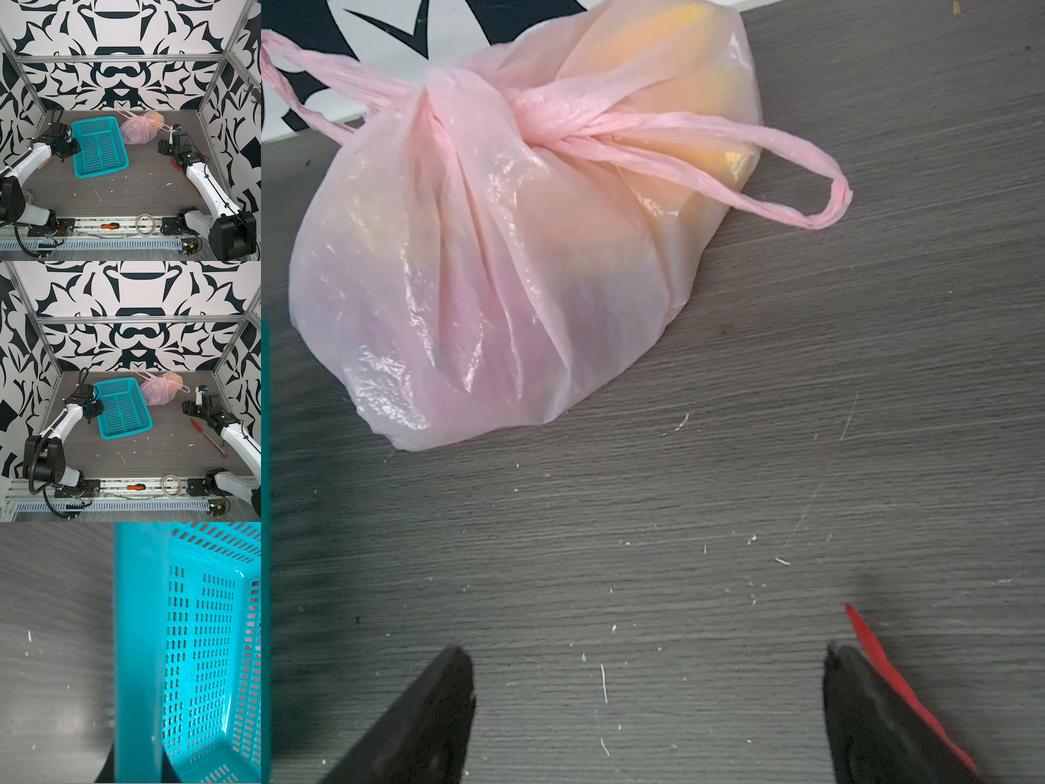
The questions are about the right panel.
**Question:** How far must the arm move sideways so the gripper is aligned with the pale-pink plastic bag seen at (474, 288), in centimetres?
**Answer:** left: 8.2 cm

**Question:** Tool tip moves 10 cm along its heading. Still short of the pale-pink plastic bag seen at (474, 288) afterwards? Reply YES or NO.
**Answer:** YES

